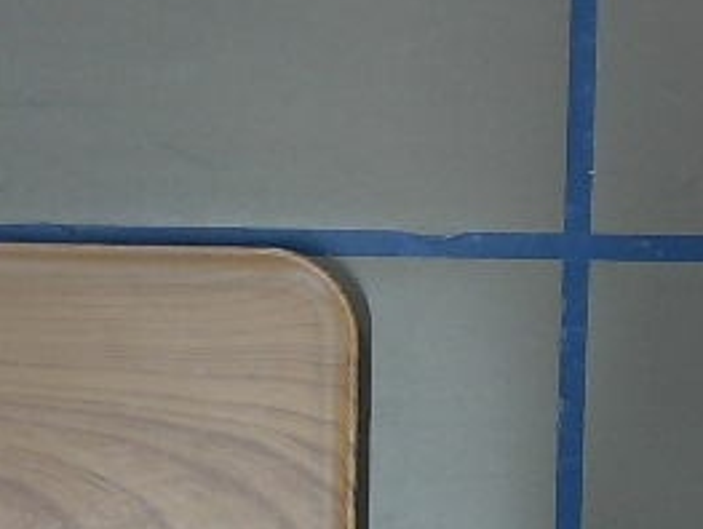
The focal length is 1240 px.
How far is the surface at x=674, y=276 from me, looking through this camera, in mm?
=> 462 millimeters, roughly.
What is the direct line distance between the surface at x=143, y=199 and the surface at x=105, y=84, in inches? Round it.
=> That's roughly 2 inches.
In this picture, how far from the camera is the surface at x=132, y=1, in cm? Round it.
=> Depth: 49 centimeters.
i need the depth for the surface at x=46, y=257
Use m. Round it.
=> About 0.49 meters from the camera.
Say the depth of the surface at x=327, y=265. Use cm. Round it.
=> 48 centimeters, roughly.
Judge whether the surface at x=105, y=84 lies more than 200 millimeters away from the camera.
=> Yes.
